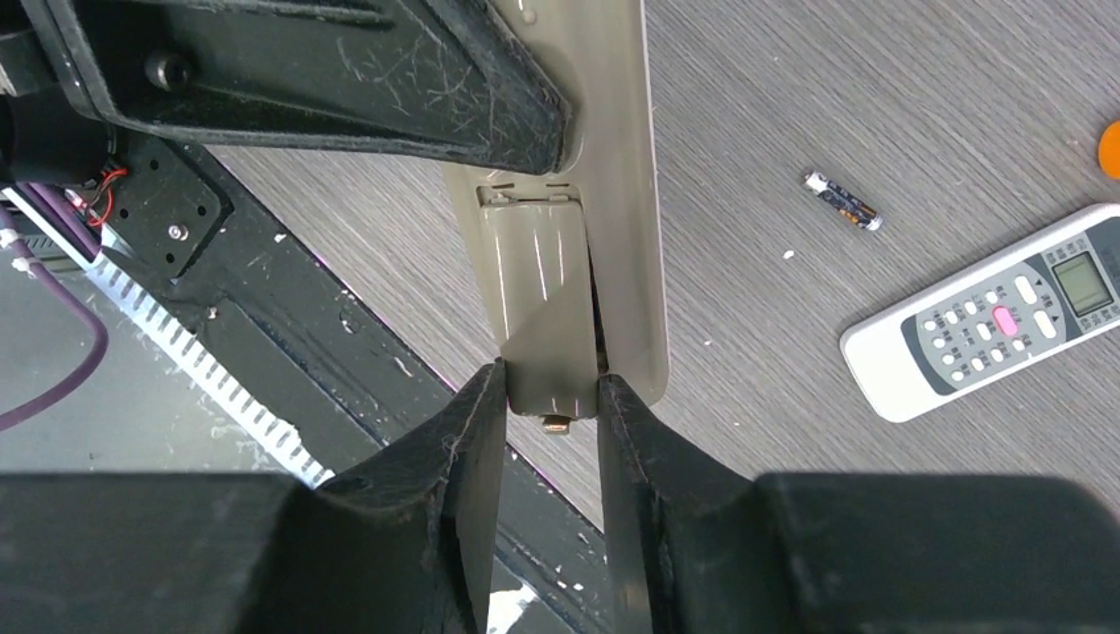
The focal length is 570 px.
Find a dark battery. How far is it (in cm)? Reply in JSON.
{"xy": [830, 192], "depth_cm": 27.7}
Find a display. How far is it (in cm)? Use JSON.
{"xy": [1079, 276], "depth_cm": 25.7}
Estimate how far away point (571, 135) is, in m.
0.115
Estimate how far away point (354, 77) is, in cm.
10.5
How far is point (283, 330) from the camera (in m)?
0.359
